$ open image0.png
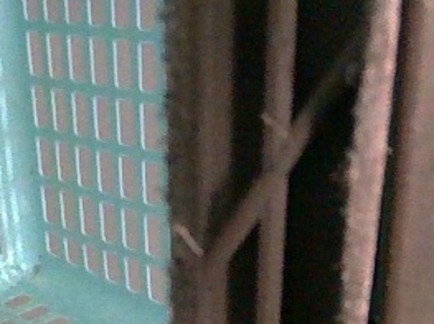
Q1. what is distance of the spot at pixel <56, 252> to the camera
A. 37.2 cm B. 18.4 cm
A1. A

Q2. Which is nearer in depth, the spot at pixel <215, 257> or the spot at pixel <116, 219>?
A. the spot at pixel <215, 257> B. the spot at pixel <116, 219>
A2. A

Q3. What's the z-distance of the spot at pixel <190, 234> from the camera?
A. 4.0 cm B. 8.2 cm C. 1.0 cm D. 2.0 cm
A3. B

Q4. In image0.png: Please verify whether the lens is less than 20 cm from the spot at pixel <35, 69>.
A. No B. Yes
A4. A

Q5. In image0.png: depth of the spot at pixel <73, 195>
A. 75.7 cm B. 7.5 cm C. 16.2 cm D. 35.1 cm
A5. D

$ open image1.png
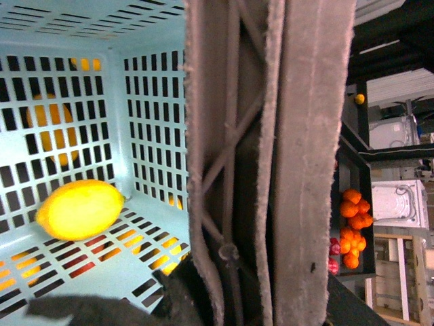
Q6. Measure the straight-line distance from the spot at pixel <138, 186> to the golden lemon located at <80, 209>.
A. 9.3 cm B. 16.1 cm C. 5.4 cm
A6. A

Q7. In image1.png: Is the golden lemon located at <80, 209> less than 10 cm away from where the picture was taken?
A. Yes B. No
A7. B

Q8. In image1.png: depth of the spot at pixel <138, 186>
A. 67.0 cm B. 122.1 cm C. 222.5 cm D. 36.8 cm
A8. D

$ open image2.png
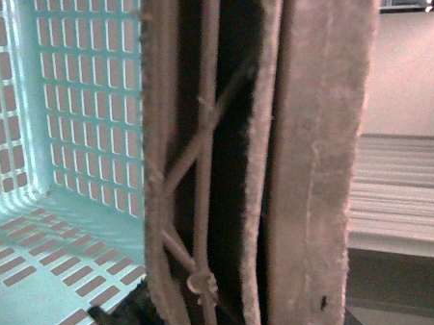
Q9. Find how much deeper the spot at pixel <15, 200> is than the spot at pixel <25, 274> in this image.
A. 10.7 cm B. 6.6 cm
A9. B

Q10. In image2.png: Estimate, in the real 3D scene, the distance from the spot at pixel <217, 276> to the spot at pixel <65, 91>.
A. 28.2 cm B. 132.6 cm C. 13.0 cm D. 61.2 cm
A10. A

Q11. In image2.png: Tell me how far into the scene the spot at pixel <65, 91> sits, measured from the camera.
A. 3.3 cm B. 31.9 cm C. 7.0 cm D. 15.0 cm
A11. B

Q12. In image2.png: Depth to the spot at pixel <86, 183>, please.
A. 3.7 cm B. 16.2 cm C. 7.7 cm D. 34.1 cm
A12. D

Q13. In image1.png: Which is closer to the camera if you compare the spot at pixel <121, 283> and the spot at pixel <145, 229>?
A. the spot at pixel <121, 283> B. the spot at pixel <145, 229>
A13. A

